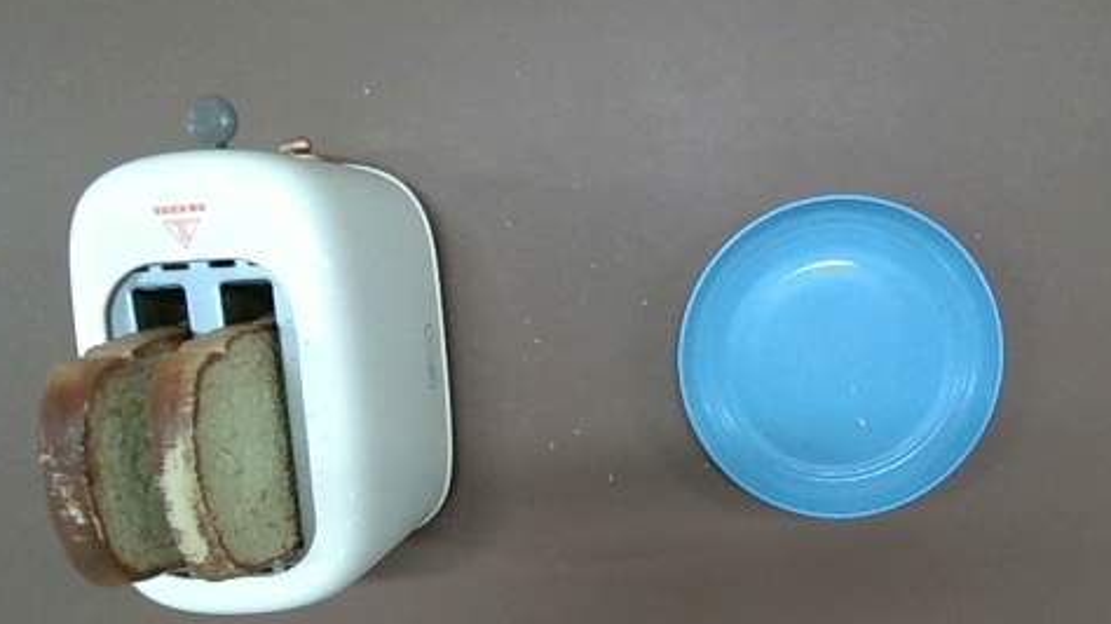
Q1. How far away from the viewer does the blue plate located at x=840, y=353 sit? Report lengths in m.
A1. 0.571

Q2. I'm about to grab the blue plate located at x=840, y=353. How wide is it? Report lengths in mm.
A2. 199

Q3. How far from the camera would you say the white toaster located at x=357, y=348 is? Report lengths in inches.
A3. 17.3

